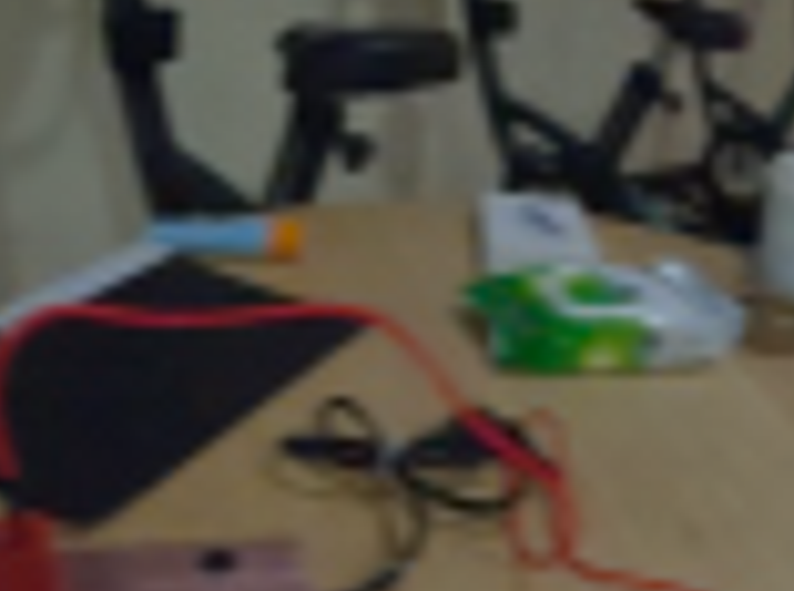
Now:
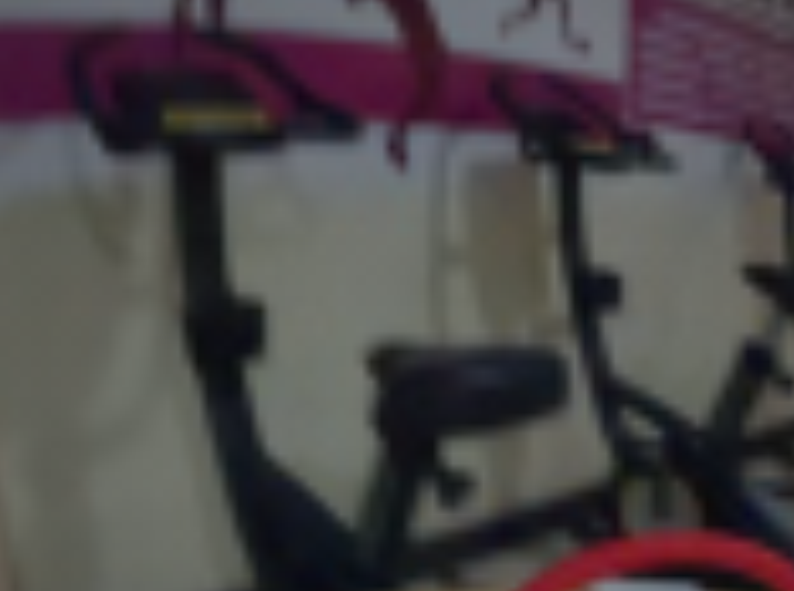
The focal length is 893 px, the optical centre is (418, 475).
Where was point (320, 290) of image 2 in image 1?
[229, 7]
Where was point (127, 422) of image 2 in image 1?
[41, 138]
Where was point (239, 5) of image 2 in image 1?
out of view
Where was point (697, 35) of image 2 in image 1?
out of view
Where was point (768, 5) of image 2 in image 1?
out of view
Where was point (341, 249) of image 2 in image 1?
out of view
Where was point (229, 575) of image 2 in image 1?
hidden
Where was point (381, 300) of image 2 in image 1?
[285, 22]
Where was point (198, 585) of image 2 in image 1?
hidden
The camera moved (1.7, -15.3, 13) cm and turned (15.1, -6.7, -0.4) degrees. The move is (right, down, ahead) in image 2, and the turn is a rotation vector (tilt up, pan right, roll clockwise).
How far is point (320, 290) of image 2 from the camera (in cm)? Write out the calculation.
Same point in image 1: (229, 7)
Lens distortion: too large to triangulate
Depth by eye ≈ 217.5 cm
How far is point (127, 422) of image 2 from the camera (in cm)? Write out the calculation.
Same point in image 1: (41, 138)
Lens distortion: too large to triangulate
Depth by eye ≈ 194.3 cm
